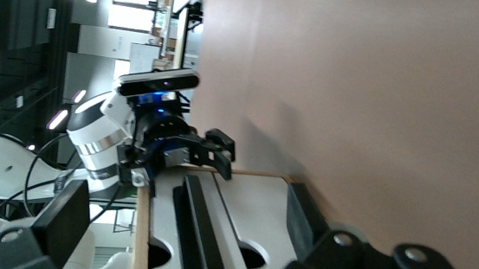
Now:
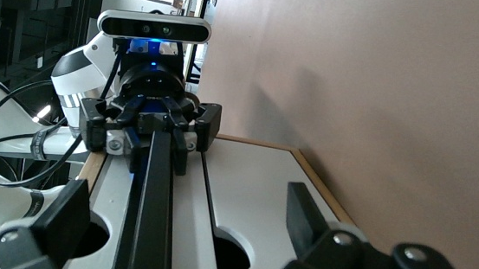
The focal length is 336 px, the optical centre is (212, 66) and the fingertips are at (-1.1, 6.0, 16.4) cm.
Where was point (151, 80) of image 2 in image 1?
[164, 124]
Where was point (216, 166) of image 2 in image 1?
[229, 193]
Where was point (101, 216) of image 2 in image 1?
[161, 240]
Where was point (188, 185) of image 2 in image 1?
[213, 211]
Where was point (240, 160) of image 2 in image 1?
[246, 187]
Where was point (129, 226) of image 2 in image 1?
[186, 246]
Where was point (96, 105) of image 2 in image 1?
[125, 150]
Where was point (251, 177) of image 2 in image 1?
[257, 201]
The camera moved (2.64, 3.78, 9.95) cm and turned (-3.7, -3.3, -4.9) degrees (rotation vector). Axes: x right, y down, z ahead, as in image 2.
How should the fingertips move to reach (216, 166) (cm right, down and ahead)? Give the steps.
Match in image 1: (229, 193)
Lens distortion: small
Without the rotation = (229, 193) rotated by (3.7, 3.3, 4.9) degrees = (238, 171)
Parallax in x = 238 − 216 = 22 px
Pixels from centre = 238 − 212 = 26 px
Depth = (focal length × move right − pixels from centre × move ahead) ÷ parallax = (336 × 2.64 − 26 × 9.95) ÷ 22 = (887.04 − 258.7) ÷ 22 = 628.34 ÷ 22 = 28.6 cm
Right of the camera = (x − centre x) × depth ÷ focal length = (216 − 212) × 28.6 ÷ 336 = 0.3 cm
Down from the camera = (y − centre y) × depth ÷ focal length = (166 − 66) × 28.6 ÷ 336 = 8.5 cm
From the fingertips = (right, down, depth) − fingertips = (0.3, 8.5, 28.6) − (-1.1, 6.0, 16.4) = (1.4, 2.5, 12.2) cm
Would closing now pinch that exact spot? no
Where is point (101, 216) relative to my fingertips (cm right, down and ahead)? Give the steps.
Match in image 1: (161, 240)
Lens distortion: small
Without the rotation = (161, 240) rotated by (3.7, 3.3, 4.9) degrees = (169, 208)
Parallax in x = 169 − 101 = 68 px
Pixels from centre = 169 − 212 = -43 px
Depth = (focal length × move right − pixels from centre × move ahead) ÷ parallax = (336 × 2.64 − (-43) × 9.95) ÷ 68 = (887.04 − (-427.85)) ÷ 68 = 1314.89 ÷ 68 = 19.3 cm
Right of the camera ≈ -6.5 cm
Down from the camera ≈ 8.8 cm
From the fingertips = (right, down, depth) − fingertips = (-6.5, 8.8, 19.3) − (-1.1, 6.0, 16.4) = (-5.4, 2.8, 2.9) cm
Would closing now pinch that exact spot? no
